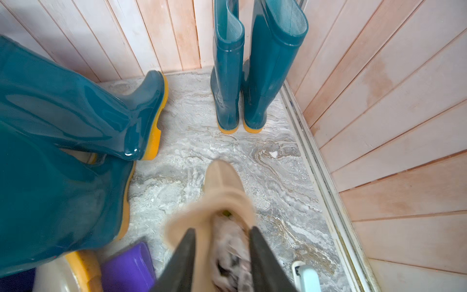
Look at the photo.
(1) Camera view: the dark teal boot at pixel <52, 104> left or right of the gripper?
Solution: left
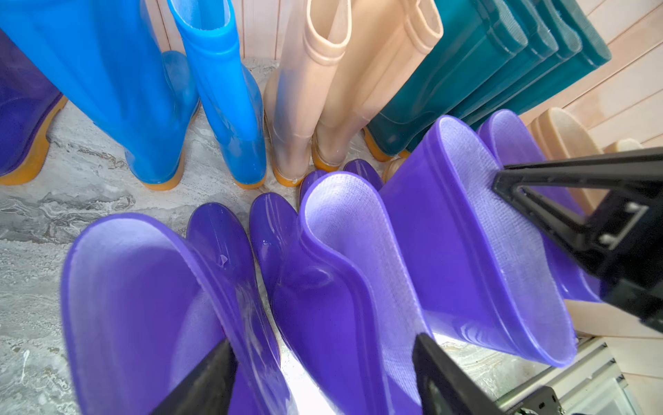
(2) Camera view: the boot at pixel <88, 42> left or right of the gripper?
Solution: left
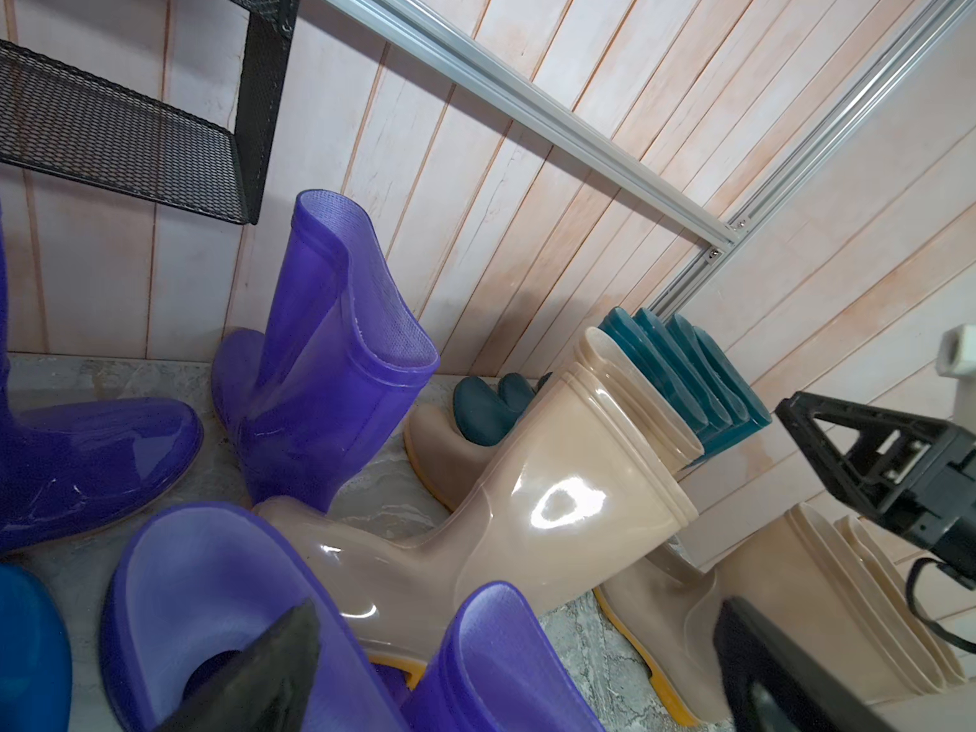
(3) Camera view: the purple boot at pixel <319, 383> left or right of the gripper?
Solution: left
